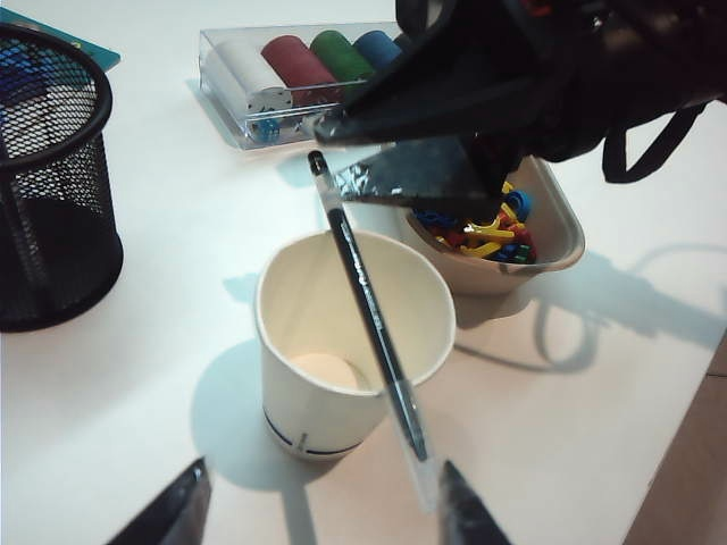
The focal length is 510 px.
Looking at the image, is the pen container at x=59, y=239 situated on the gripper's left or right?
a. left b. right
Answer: a
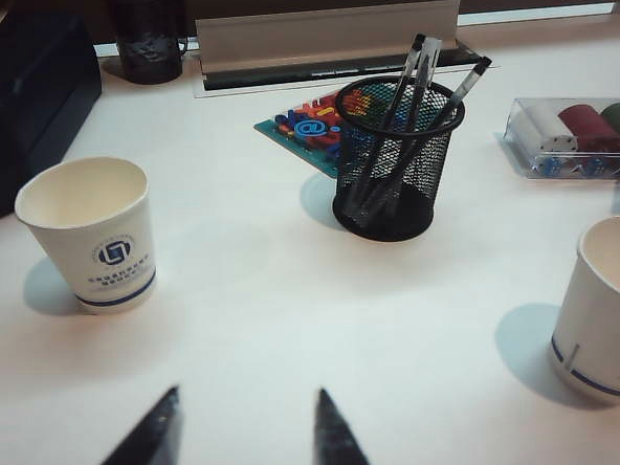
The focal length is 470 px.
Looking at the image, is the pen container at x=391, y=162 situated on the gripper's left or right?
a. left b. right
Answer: b
